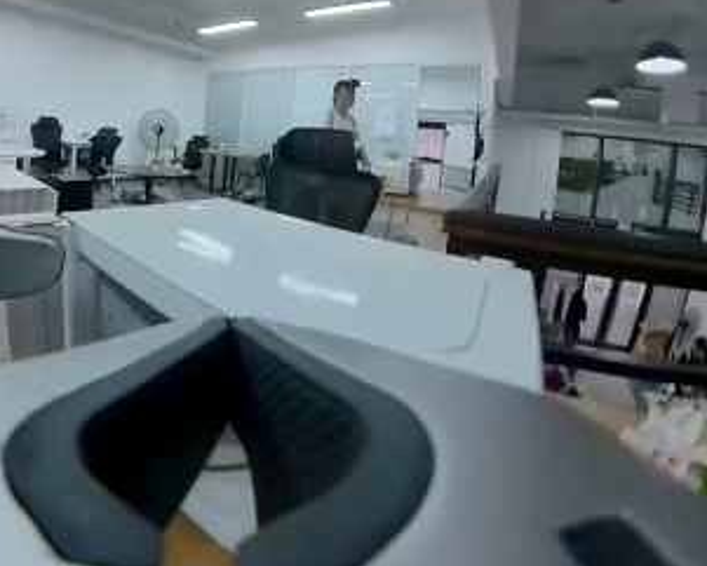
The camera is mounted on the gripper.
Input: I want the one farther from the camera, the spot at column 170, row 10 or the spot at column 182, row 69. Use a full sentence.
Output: Of the spot at column 170, row 10 and the spot at column 182, row 69, the one farther from the camera is the spot at column 182, row 69.
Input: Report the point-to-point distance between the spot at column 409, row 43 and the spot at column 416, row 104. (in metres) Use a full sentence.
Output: The distance of the spot at column 409, row 43 from the spot at column 416, row 104 is about 0.95 m.
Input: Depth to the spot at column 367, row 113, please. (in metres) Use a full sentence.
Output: The estimated depth of the spot at column 367, row 113 from the camera is 5.07 m.
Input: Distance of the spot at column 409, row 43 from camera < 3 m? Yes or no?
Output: no
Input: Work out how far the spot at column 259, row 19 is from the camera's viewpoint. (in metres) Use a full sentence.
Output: Relative to the camera, the spot at column 259, row 19 sits at a depth of 4.80 m.
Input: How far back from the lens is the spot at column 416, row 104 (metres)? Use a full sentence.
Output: Seen from the camera, the spot at column 416, row 104 lies at a depth of 4.89 m.
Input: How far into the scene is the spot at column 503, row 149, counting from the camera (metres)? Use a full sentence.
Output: In this image, the depth of the spot at column 503, row 149 is roughly 7.32 m.
